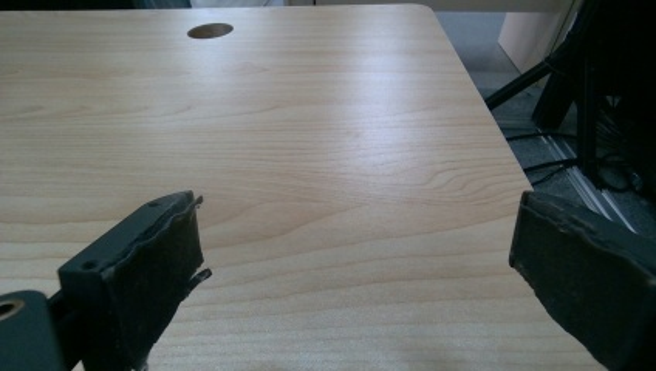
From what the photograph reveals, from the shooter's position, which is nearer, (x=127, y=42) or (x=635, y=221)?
(x=127, y=42)

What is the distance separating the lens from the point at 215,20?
0.394 meters

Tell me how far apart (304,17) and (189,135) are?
24.3 cm

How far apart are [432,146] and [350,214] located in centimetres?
7.6

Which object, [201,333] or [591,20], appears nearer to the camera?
[201,333]

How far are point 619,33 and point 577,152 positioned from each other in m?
0.380

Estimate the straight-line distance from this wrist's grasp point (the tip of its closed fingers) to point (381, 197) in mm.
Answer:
66

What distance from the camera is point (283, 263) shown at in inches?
5.79

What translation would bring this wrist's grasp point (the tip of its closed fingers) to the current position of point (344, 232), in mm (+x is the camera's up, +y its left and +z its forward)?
(-16, 1, 47)

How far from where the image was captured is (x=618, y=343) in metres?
0.062

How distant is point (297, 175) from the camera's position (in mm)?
190

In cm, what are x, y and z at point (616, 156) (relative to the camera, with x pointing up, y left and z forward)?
(10.1, -103.3, 118.9)

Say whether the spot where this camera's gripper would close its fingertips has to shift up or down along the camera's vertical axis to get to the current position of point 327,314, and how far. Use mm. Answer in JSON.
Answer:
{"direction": "down", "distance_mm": 43}

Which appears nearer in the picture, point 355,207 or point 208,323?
point 208,323

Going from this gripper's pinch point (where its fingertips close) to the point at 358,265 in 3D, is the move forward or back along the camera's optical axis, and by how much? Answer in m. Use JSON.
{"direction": "forward", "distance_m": 0.034}

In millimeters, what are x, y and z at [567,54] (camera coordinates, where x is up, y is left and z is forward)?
(440, -810, 1125)

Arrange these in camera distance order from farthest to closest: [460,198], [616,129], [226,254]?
[616,129]
[460,198]
[226,254]

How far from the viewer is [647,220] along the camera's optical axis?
40.38 inches

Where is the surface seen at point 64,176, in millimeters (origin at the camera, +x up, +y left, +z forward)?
(5, 153, 195)

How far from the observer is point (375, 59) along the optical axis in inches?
11.85

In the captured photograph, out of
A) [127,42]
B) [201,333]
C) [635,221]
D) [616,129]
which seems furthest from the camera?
[616,129]

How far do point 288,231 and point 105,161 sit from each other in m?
0.130

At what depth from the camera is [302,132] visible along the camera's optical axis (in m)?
0.221

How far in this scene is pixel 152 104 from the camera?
0.254 metres

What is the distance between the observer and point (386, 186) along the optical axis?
0.595ft

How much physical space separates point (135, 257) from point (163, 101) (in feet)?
0.742

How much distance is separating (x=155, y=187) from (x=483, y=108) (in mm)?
218
